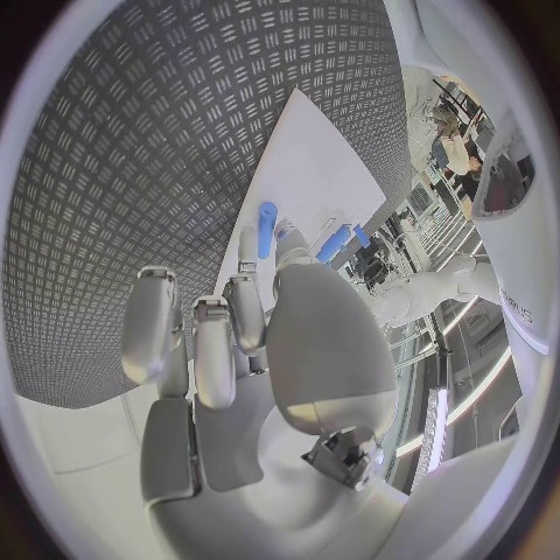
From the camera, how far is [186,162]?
2.64 inches

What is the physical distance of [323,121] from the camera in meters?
0.088

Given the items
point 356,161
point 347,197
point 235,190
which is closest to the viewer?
point 235,190

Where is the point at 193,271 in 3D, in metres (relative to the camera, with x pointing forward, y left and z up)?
(0.137, 0.077, 0.006)

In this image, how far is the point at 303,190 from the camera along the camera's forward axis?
13.5 centimetres

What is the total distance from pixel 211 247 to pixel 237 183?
0.054 metres

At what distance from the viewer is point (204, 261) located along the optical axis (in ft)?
0.453

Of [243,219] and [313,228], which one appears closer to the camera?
[243,219]

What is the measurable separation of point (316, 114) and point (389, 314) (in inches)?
16.74

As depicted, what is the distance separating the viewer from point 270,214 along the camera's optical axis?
0.119 m

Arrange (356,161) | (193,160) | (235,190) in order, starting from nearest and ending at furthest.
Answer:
(193,160) < (235,190) < (356,161)

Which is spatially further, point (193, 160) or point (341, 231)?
point (341, 231)

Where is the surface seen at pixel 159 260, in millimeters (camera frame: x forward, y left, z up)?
(102, 89, 12)

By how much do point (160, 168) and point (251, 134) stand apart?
0.052 meters

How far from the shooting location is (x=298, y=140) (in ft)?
0.301

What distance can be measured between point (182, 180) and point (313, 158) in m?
0.097

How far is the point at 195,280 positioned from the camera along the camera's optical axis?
149 mm

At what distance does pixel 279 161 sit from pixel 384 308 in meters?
0.420

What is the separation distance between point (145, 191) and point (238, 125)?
0.058 meters

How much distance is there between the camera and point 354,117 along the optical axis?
9.5 centimetres

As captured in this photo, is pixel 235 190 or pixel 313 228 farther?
pixel 313 228

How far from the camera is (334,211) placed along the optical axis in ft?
0.656

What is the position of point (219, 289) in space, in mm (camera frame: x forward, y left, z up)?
(188, 67, -10)
